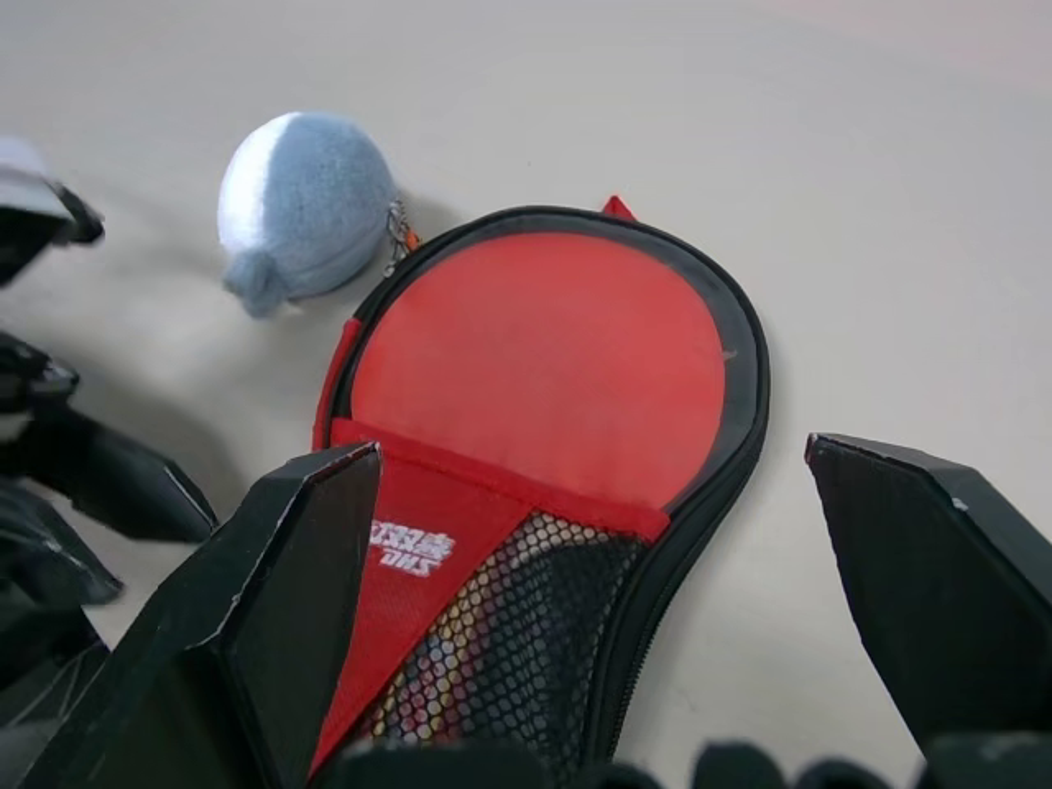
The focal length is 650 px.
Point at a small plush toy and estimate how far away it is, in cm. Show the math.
Location: (308, 196)
Edges: (220, 237), (388, 170)
Apparent size = sqrt((388 - 220)^2 + (237 - 170)^2) = 181 px
Actual size ≈ 7.5 cm
Distance = focal length * actual size / apparent size = 650 * 7.5 / 181 = 26.9 cm
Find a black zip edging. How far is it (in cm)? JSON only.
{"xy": [645, 599], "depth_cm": 19.7}
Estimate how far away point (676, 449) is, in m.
0.23
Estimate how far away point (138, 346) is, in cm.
27.4
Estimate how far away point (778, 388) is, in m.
0.25
